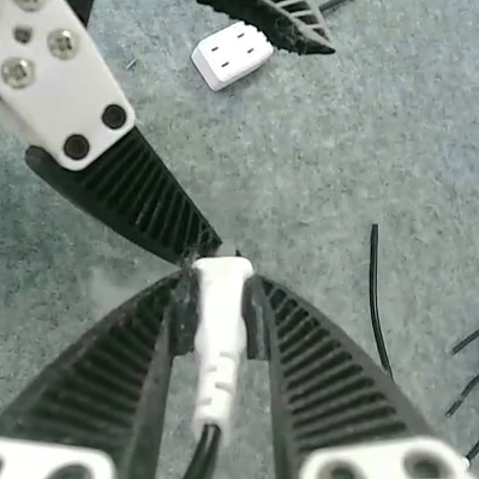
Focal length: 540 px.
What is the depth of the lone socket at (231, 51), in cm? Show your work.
Real size ≈ 3.2 cm
Edges: (219, 31), (245, 75)
Apparent size = √((245 - 219)² + (75 - 31)²) = 51 px
Depth = focal length × real size / apparent size = 540 × 3.2 / 51 = 33.9 cm
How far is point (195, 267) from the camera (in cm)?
13.8
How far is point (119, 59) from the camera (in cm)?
34.5
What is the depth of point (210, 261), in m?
0.142
